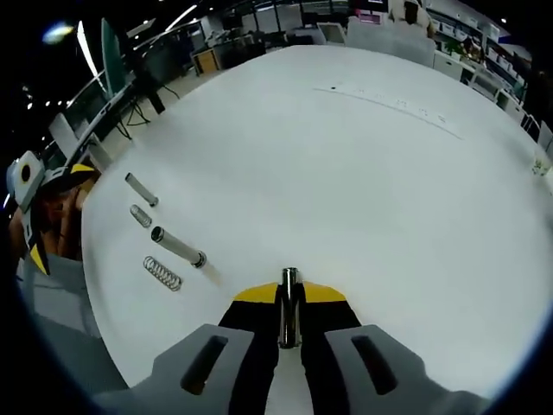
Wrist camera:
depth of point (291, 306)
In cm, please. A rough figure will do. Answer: 11
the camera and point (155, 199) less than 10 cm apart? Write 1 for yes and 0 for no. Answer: 0
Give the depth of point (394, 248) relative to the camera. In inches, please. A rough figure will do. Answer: 5
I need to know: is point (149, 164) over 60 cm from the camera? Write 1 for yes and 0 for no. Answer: 0
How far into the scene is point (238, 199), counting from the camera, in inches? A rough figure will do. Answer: 7
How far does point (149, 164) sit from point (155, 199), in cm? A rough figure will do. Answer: 13
